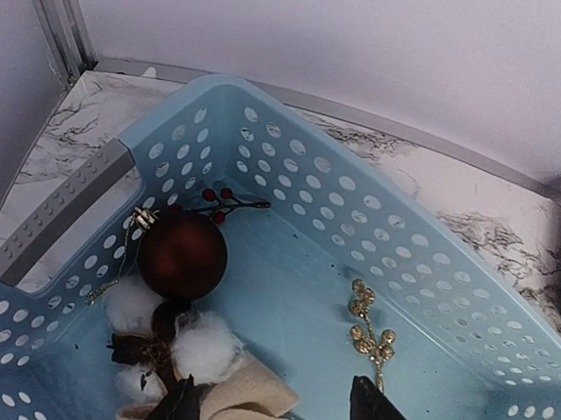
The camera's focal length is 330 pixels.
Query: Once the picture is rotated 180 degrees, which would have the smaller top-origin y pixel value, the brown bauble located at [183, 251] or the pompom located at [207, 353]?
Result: the pompom
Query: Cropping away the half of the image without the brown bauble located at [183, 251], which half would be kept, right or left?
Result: left
